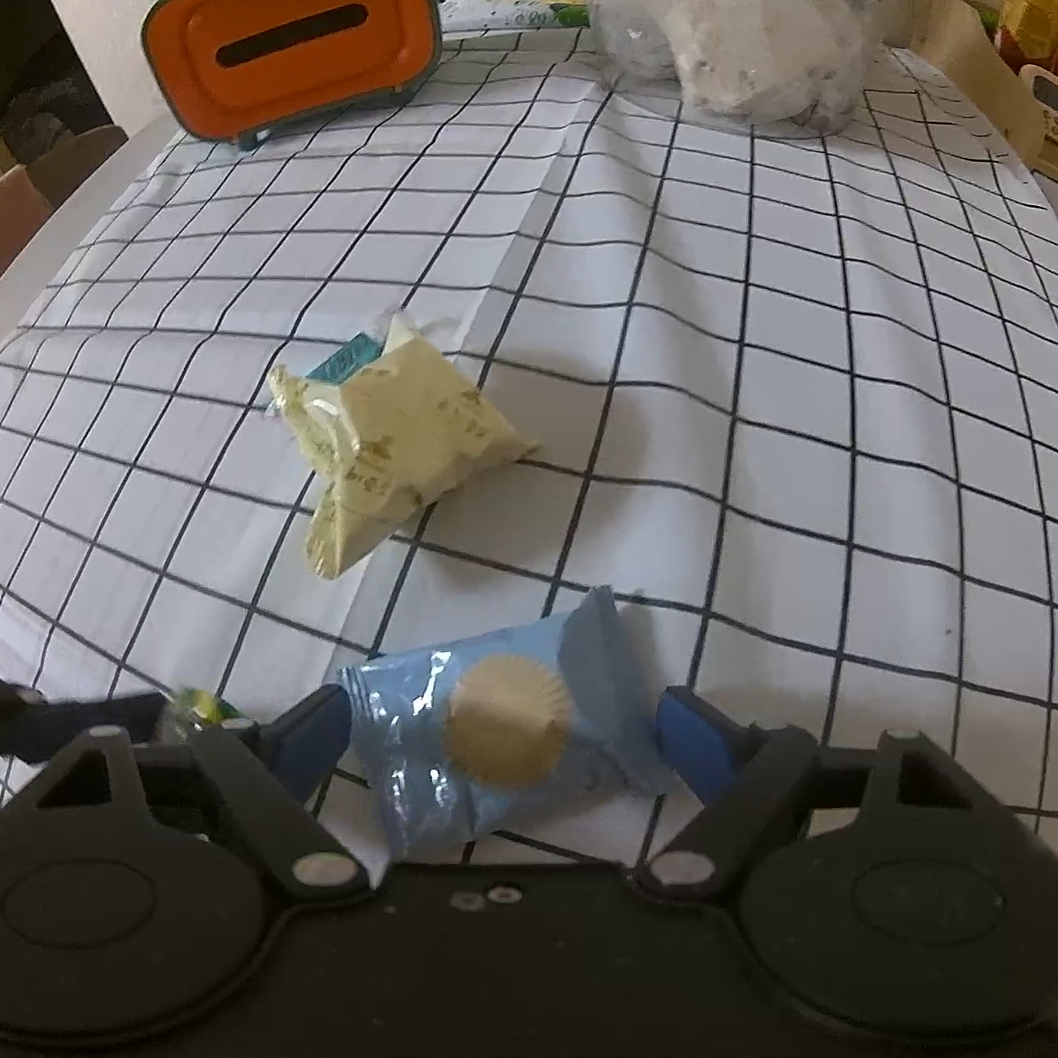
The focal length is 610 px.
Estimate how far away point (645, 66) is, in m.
0.286
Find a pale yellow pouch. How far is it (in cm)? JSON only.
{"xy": [398, 439], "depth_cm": 16.2}
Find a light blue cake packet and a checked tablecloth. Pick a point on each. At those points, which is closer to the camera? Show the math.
Light blue cake packet: pixel (430, 692), depth ≈ 15.9 cm
Checked tablecloth: pixel (803, 406), depth ≈ 20.0 cm
Compare the depths: 15.9 < 20.0
Closer to the camera: light blue cake packet
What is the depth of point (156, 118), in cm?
41.8
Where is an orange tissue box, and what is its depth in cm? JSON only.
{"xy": [292, 58], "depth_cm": 27.2}
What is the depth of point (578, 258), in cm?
23.8
